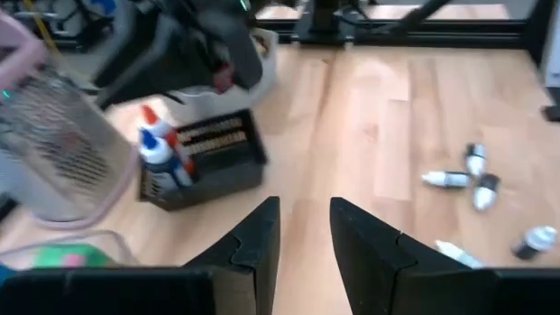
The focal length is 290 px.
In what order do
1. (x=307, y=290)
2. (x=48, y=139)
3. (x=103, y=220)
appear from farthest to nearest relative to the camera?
(x=103, y=220), (x=48, y=139), (x=307, y=290)

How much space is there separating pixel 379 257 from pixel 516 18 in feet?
2.349

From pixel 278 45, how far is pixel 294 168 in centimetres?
33.7

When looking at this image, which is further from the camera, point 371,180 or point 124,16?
point 371,180

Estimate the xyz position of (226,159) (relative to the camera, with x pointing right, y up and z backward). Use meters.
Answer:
(-0.076, -0.003, -0.421)

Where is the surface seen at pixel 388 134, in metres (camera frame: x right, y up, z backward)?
(0.157, 0.033, -0.423)

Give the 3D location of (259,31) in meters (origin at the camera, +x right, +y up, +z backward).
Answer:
(-0.035, 0.215, -0.499)

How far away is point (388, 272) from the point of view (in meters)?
0.060

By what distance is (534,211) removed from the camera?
0.324 meters

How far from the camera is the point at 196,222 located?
0.361 metres

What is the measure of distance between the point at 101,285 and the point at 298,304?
0.940 feet

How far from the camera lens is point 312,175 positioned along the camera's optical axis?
390 mm

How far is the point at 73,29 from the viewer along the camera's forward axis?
245.3 cm

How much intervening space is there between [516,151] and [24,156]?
0.584m

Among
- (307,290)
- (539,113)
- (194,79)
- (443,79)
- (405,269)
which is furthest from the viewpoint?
(443,79)

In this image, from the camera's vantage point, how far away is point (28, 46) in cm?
30.0

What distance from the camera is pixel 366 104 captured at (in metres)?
0.471

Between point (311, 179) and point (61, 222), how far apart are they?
33.2 centimetres

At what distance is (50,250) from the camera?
210 millimetres

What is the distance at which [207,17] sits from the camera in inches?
7.86

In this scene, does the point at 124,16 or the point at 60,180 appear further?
the point at 60,180

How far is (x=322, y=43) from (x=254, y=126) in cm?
30.6

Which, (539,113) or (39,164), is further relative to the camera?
(539,113)
